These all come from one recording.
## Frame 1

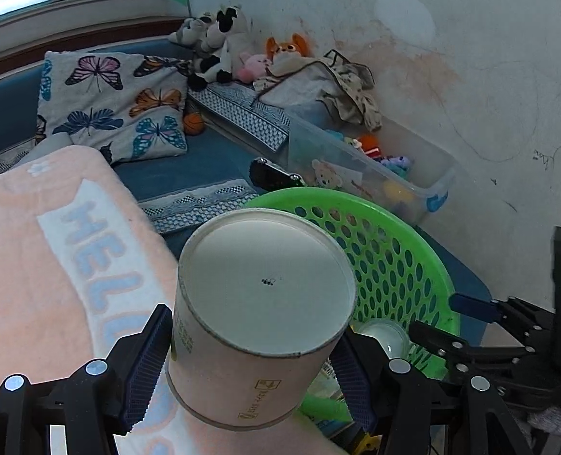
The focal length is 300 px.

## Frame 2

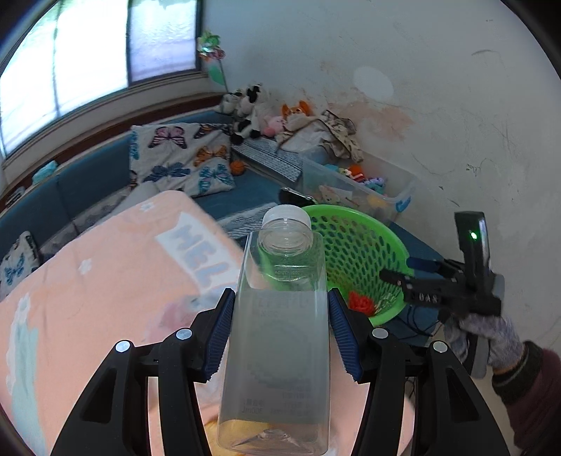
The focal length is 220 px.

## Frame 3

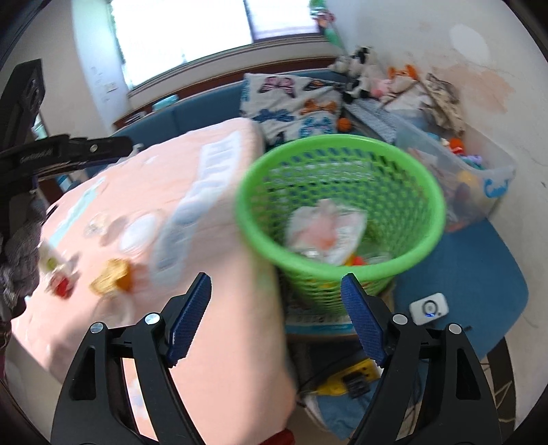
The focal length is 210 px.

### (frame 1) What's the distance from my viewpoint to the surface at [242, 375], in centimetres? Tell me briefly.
Somewhere near 7.8 centimetres.

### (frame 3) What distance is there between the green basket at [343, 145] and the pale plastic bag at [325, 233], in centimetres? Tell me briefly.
Approximately 15.9 centimetres.

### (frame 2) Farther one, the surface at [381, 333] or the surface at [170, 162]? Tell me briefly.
The surface at [170, 162] is the farther one.

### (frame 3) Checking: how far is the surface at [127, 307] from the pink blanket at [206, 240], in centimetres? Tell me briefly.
Around 12.8 centimetres, point to point.

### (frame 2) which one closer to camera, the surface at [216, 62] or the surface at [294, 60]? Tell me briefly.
The surface at [294, 60].

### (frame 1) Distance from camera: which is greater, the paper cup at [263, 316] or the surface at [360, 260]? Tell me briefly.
I think the surface at [360, 260].

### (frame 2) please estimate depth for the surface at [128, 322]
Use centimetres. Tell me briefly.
It's about 25.0 centimetres away.

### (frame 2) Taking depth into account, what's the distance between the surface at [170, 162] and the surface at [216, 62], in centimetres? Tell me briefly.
81.4 centimetres or so.

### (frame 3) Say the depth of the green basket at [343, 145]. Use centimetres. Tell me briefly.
Depth: 33.6 centimetres.

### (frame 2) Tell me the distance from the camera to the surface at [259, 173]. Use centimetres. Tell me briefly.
Maybe 119.6 centimetres.

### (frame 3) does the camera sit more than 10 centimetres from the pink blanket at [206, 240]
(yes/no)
yes

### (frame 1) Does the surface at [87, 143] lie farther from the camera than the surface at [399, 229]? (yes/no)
yes

